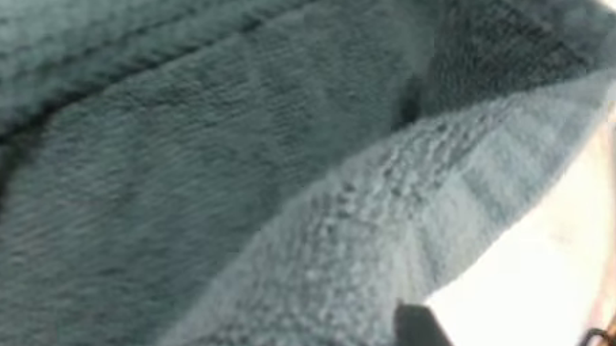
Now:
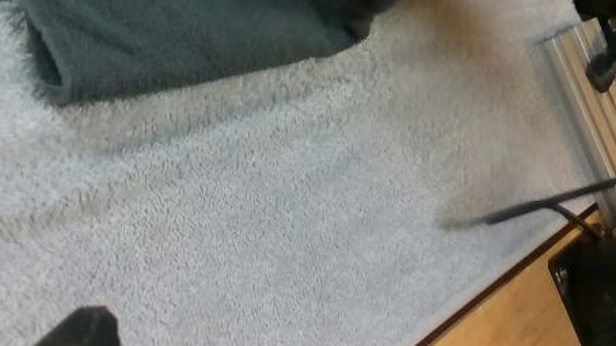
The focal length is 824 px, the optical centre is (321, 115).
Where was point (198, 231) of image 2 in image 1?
out of view
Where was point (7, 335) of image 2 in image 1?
out of view
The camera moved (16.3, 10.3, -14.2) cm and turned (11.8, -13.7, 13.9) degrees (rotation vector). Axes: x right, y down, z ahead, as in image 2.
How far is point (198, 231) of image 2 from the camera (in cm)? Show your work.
Match in image 1: out of view, so can't triangulate
Depth ≈ 37.7 cm
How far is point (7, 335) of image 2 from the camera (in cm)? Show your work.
Match in image 1: out of view, so can't triangulate
Depth ≈ 31.1 cm
